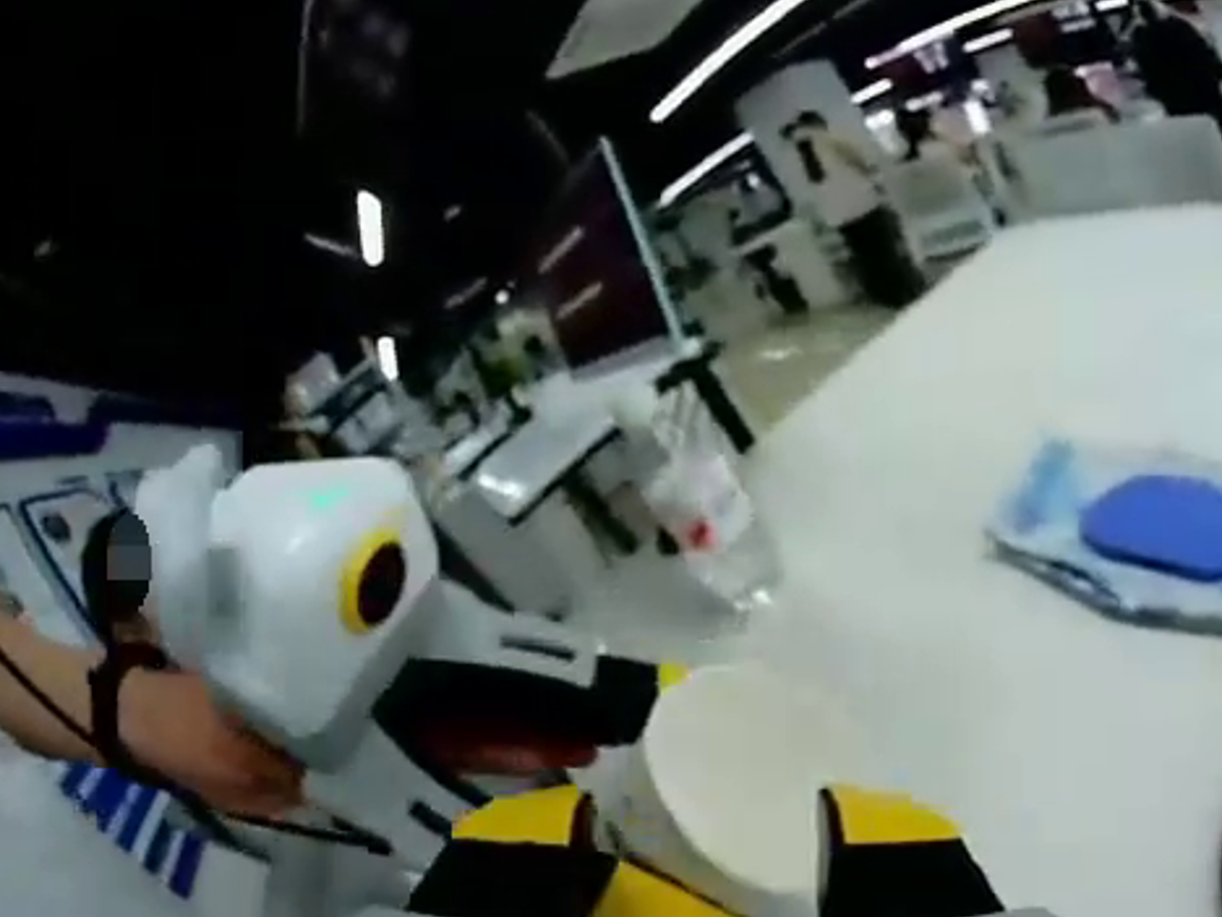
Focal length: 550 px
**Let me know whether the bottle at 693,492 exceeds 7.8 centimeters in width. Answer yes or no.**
No.

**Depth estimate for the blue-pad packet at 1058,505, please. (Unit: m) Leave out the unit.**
0.282

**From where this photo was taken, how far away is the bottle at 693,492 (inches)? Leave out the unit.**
13.7

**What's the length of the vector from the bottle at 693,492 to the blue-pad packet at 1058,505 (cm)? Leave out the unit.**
23.2

